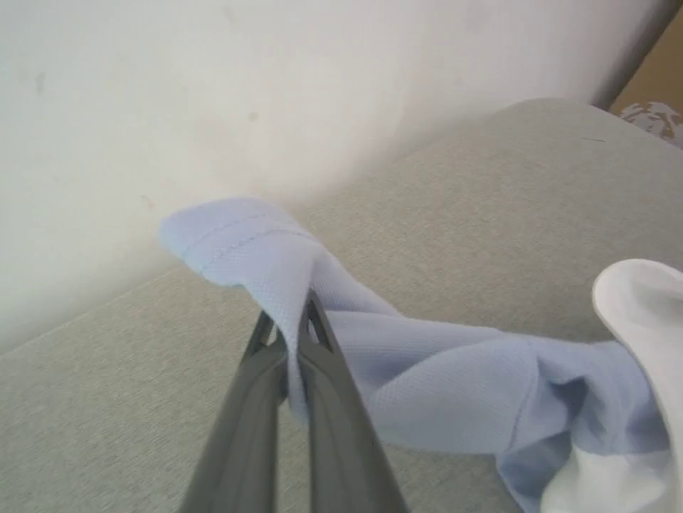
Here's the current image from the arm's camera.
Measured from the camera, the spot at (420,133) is 48.5 cm away.
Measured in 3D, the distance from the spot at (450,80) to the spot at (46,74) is 41.8 cm.
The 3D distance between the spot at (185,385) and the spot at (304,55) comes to 28.6 cm.
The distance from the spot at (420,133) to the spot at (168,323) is 39.9 cm.
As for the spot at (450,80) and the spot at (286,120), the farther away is the spot at (450,80).
